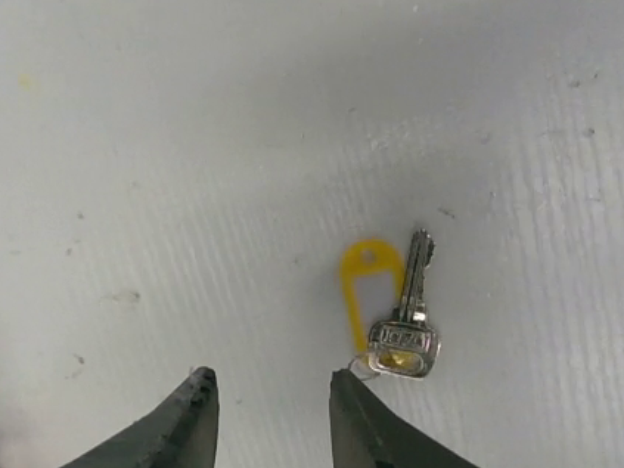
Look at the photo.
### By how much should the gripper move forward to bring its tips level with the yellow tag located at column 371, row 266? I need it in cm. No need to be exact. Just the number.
6

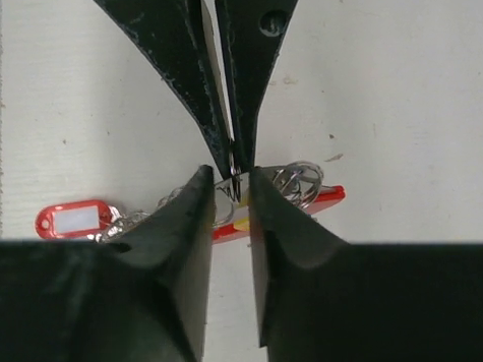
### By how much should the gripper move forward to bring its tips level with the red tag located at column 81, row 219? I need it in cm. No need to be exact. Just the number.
4

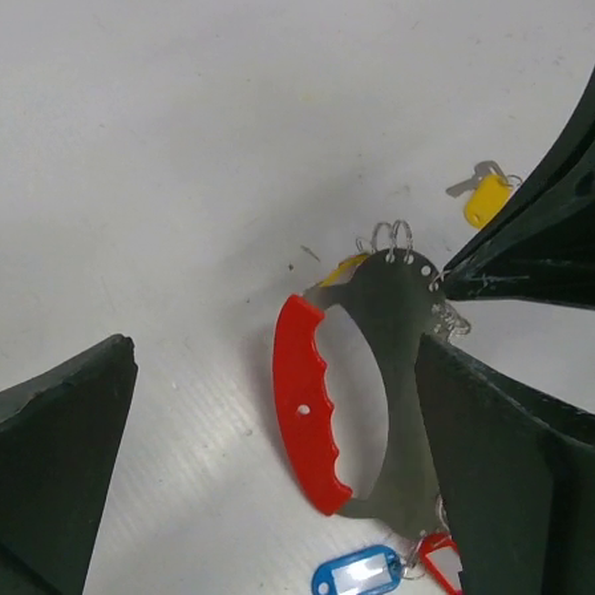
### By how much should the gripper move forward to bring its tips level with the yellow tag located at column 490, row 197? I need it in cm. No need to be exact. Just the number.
21

